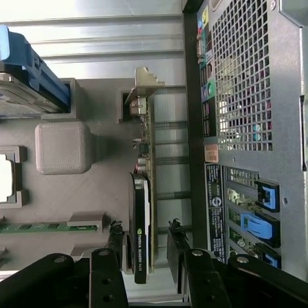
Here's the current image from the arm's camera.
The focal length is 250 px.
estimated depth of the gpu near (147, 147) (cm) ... 20.5
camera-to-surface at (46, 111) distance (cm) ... 22.5
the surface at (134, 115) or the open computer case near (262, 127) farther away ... surface at (134, 115)
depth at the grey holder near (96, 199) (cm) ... 27.5
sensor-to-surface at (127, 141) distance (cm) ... 27.7
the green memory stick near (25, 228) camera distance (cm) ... 25.1
